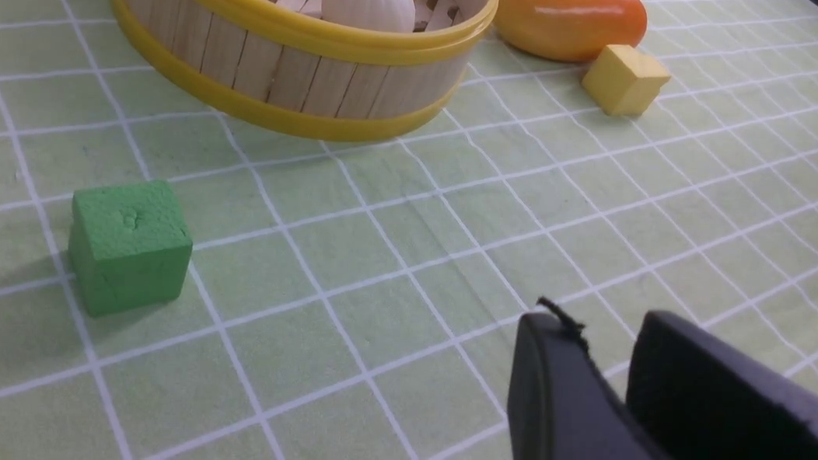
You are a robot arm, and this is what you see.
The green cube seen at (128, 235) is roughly 46 millimeters across.
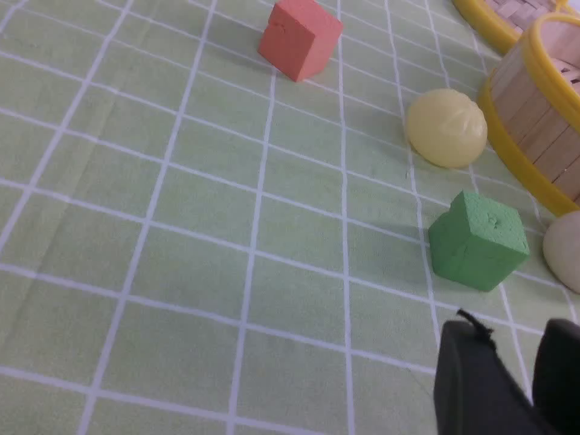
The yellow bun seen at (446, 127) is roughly 53 millimeters across.
